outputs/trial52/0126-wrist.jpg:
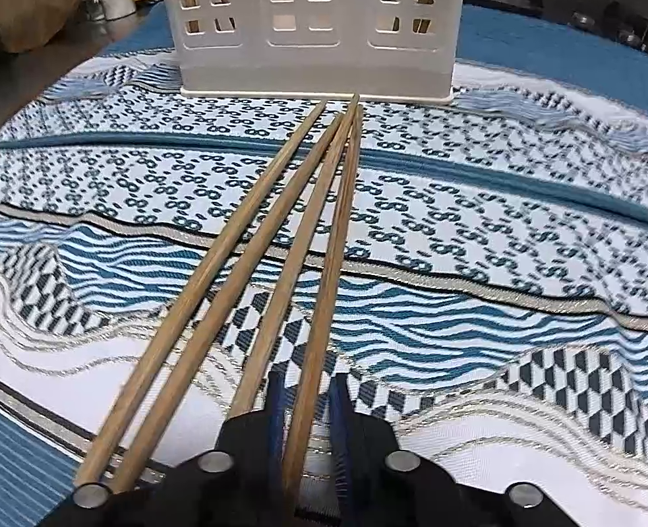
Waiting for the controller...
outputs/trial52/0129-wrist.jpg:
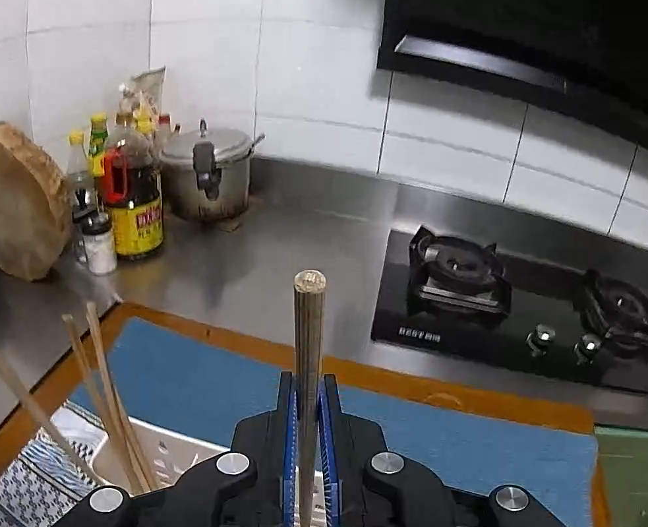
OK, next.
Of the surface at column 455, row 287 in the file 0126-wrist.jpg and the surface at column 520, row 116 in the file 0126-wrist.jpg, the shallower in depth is the surface at column 455, row 287 in the file 0126-wrist.jpg.
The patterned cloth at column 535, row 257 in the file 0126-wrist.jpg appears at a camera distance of 16.4 centimetres.
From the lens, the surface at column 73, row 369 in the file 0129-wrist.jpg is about 48.2 centimetres away.
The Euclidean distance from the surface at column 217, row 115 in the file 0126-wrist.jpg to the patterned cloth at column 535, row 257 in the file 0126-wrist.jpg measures 19.7 centimetres.
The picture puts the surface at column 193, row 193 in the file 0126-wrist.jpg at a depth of 19.2 centimetres.
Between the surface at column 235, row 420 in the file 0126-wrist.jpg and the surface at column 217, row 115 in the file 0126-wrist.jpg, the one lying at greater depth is the surface at column 217, row 115 in the file 0126-wrist.jpg.
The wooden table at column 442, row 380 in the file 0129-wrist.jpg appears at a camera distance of 57.6 centimetres.
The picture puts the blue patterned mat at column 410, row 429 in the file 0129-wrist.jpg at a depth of 44.7 centimetres.
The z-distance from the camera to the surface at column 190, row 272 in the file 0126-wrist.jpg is 16.1 centimetres.
